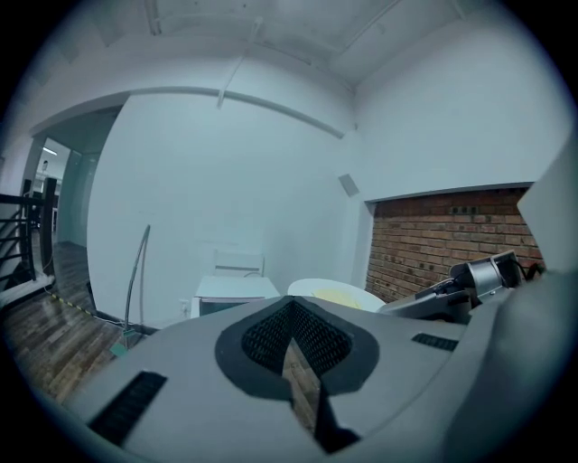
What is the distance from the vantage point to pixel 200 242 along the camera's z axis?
82.2 centimetres

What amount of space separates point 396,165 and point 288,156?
2.866 ft

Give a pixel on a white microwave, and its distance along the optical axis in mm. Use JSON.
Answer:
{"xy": [236, 291], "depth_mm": 650}

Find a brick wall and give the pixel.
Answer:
(442,240)

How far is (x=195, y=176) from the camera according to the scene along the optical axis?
788 millimetres

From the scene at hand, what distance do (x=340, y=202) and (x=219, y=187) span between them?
1.025 meters

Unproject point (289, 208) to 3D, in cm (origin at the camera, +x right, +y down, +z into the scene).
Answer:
(-0.8, -16.7, 104.8)

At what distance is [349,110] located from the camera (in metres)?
1.189

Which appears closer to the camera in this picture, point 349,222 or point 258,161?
point 258,161

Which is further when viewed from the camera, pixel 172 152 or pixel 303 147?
pixel 303 147

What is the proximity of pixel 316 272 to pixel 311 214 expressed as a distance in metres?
0.512

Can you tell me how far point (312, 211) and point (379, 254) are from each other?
2.400 feet

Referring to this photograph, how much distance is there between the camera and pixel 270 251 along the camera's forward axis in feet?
3.300

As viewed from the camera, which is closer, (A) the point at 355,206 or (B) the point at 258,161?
(B) the point at 258,161

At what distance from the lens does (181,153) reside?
0.732 metres

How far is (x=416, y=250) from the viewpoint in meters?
0.802

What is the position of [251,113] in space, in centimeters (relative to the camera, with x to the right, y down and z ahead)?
(-31.8, -95.0, 89.0)

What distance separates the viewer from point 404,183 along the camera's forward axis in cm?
80.8

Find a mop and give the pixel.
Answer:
(131, 284)

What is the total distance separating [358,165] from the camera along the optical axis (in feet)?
3.719
